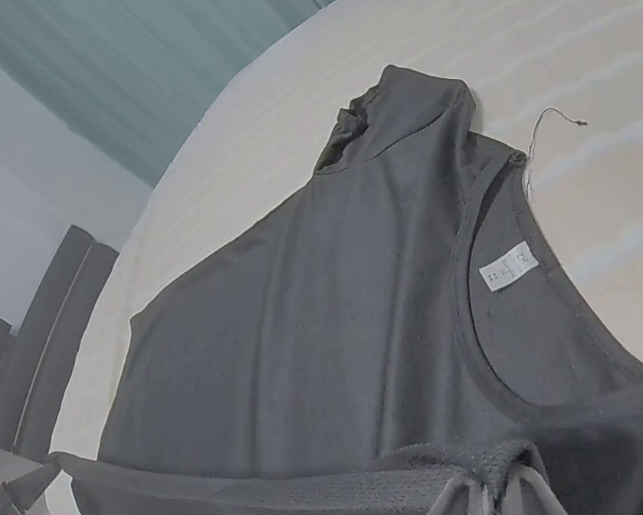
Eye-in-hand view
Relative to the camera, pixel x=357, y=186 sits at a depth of 14.5 inches.
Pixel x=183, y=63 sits 78.9 inches from the camera.
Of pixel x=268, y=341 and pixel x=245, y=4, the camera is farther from pixel x=245, y=4.
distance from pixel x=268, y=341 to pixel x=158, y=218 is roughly 29.8 inches
